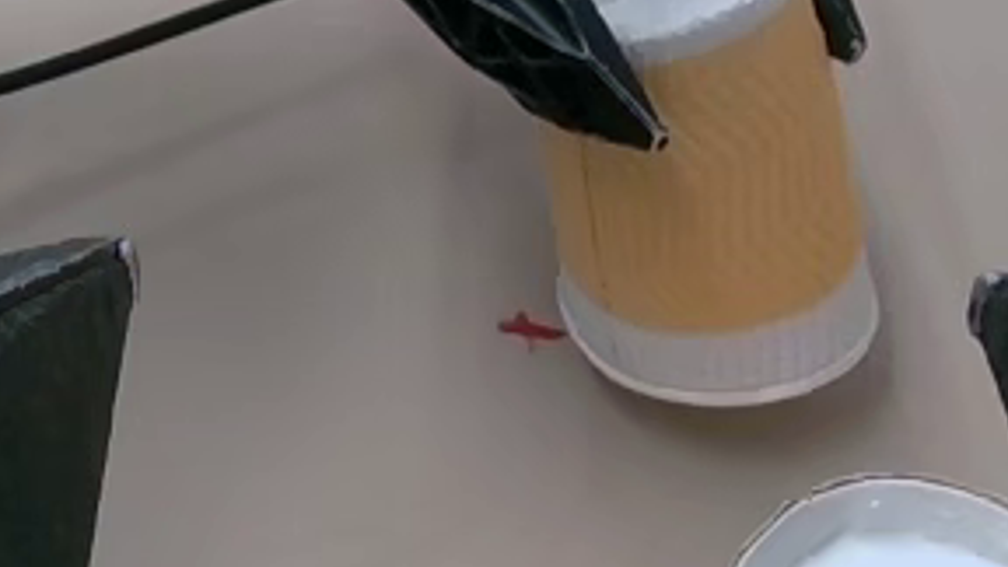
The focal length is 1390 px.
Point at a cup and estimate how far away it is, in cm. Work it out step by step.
Location: (712, 288)
Endpoints: (551, 177), (844, 126)
Size in pixels = √((844 − 551)² + (177 − 126)²) = 297 px
Physical size ≈ 6.3 cm
Distance = focal length × physical size / size in pixels = 1390 × 6.3 / 297 = 29.5 cm
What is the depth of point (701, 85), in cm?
27.3
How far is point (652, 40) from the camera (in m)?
0.269
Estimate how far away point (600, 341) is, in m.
0.311
